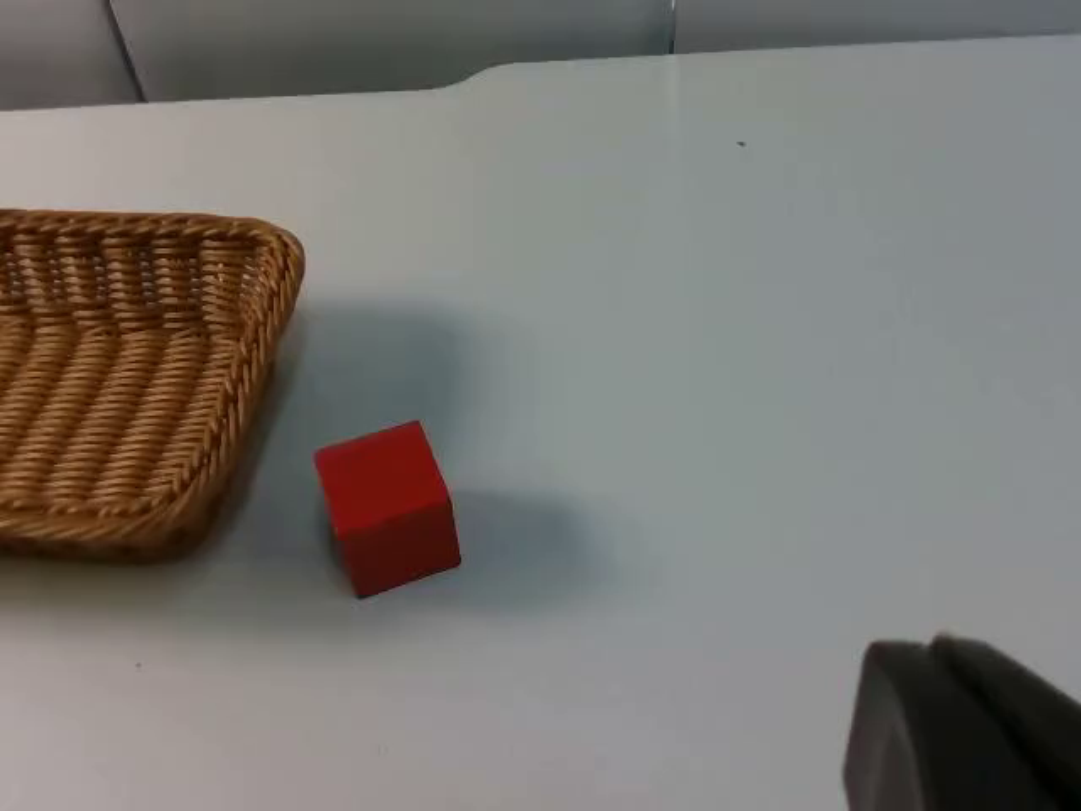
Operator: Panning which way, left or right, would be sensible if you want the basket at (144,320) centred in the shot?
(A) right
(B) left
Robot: (B) left
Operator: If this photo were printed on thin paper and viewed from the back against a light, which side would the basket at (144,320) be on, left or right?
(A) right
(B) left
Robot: (A) right
